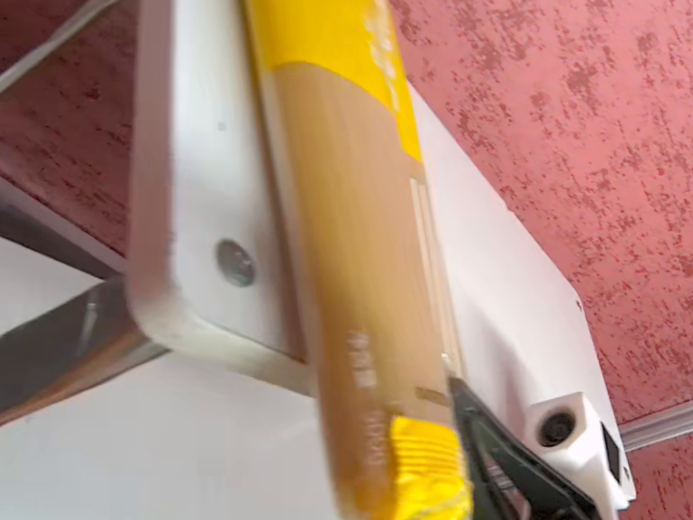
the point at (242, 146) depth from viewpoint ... 0.19 m
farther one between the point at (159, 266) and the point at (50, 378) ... the point at (50, 378)
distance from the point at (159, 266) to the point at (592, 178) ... 0.48 m
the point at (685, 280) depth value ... 0.65 m
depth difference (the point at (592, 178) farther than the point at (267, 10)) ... 0.33 m
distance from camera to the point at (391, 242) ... 0.18 m
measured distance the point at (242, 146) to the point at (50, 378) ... 0.08 m
